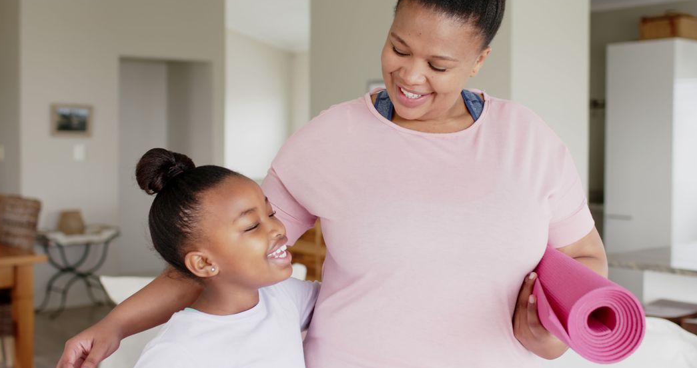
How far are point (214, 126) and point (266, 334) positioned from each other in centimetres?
554

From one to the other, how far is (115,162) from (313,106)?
7.04ft

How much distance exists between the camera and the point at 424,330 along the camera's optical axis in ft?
3.70

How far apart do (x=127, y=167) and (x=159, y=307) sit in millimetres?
5952

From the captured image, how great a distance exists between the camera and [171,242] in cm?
124

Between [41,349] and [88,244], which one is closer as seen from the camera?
[41,349]

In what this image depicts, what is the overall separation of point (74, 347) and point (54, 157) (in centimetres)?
508

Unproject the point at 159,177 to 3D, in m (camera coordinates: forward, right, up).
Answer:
(1.25, -0.31, 0.01)

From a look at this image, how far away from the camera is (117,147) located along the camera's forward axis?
622 centimetres

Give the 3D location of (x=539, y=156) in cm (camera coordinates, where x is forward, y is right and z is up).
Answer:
(116, 29, 4)

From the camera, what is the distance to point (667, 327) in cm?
208

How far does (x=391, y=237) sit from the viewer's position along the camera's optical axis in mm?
1126

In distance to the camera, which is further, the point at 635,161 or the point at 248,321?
the point at 635,161

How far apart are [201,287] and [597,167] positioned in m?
6.07

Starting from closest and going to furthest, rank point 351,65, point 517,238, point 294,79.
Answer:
point 517,238, point 351,65, point 294,79

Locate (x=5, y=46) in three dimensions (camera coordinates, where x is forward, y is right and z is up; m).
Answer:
(5.97, -2.65, 1.07)

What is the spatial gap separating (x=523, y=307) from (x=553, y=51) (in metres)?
2.98

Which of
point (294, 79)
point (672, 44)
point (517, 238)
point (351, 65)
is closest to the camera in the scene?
point (517, 238)

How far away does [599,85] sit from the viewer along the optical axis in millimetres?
6745

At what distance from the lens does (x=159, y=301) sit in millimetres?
1261

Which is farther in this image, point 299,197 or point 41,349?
point 41,349

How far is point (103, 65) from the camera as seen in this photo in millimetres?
6053

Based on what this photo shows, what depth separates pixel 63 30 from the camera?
231 inches
